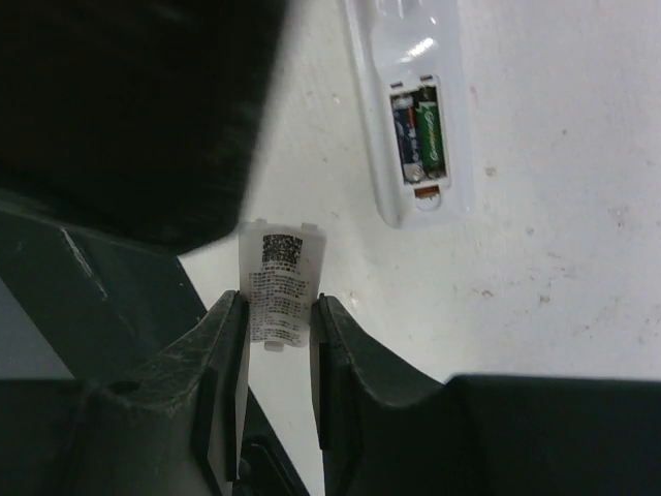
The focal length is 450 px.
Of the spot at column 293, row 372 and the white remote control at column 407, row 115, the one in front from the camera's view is the white remote control at column 407, row 115.
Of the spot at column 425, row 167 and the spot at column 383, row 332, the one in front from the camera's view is the spot at column 425, row 167.
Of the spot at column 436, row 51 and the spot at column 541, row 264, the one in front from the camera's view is the spot at column 436, row 51.
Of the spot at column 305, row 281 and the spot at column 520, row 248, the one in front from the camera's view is the spot at column 305, row 281.
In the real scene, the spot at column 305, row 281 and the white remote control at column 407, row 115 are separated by 12 cm, point to point.
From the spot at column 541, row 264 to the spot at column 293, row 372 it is 18 cm.
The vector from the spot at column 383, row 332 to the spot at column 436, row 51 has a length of 17 cm.
